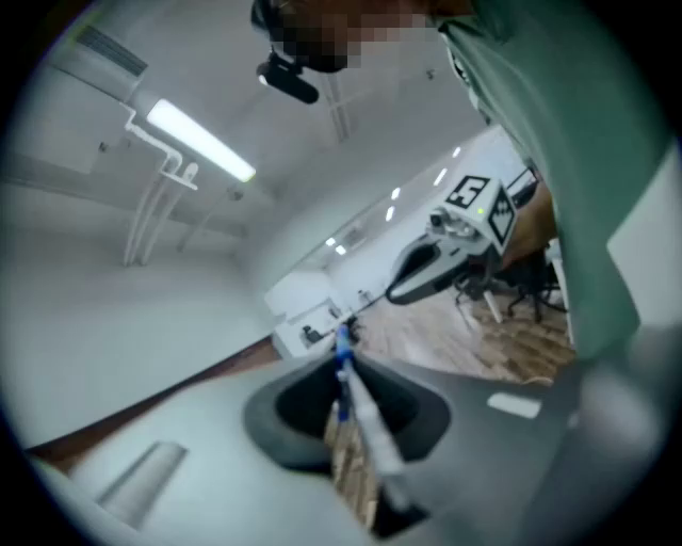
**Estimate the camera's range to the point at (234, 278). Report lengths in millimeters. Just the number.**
2411

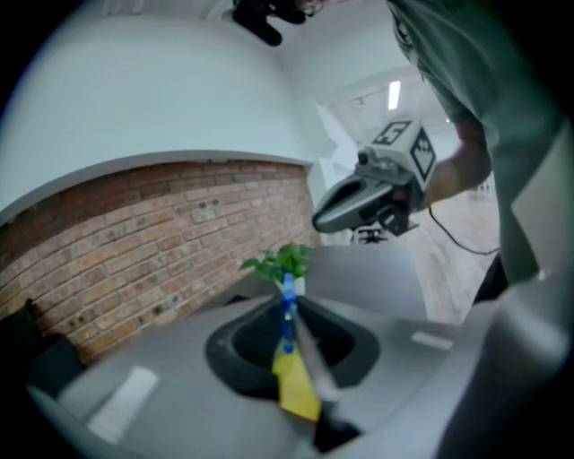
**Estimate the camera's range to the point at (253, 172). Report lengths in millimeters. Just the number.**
822

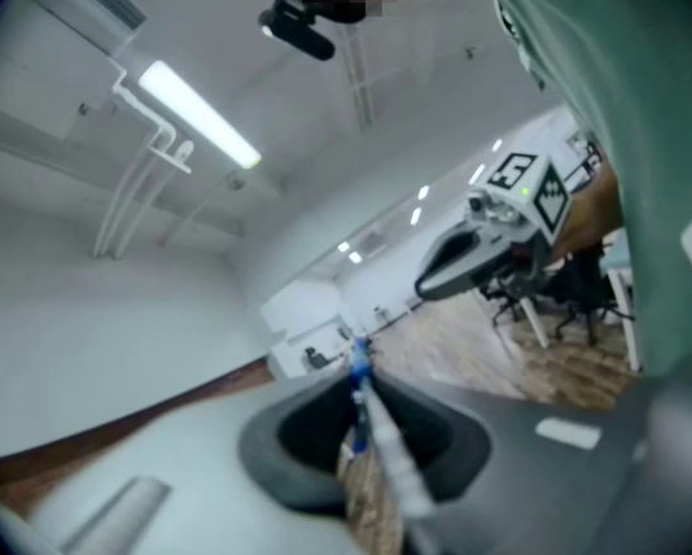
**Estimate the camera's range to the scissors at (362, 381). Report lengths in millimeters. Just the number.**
102

